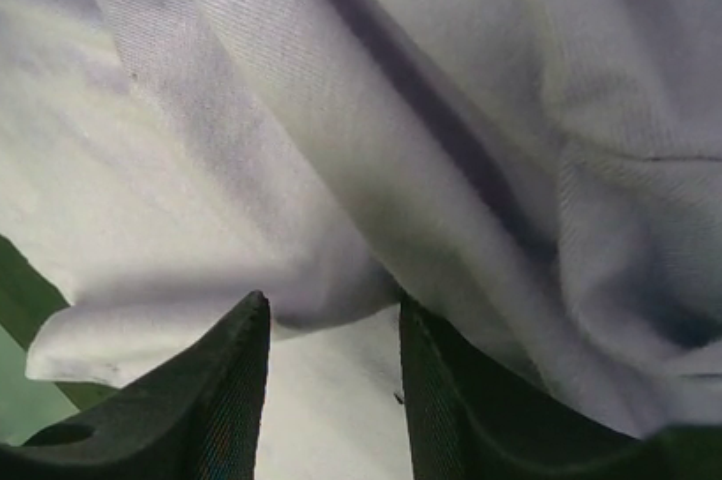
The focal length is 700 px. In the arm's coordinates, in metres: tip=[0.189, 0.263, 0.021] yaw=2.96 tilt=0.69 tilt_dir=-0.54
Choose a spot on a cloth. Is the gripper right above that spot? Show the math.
Cloth: pixel (645, 29)
Going straight down, the gripper lands at: (353, 286)
Error right in the image ≈ 0.047 m
Error up in the image ≈ 0.072 m
Image right, in the arm's axes = (cos(yaw), sin(yaw)) = (cos(2.96), sin(2.96)) = (-0.984, 0.181)
Image up, in the arm's axes = (-sin(yaw), cos(yaw)) = (-0.181, -0.984)
Move = error right × image right + error up × image up = 0.047 × (-0.984, 0.181) + 0.072 × (-0.181, -0.984) = (-0.059, -0.062) m
Target = tip + move = (0.189, 0.263) + (-0.059, -0.062) = (0.130, 0.201) m
Length of the move = √((-0.059)² + (-0.062)²) = 0.086 m
Lined up (within 0.02 m)? 0.086 ≥ 0.02, so no
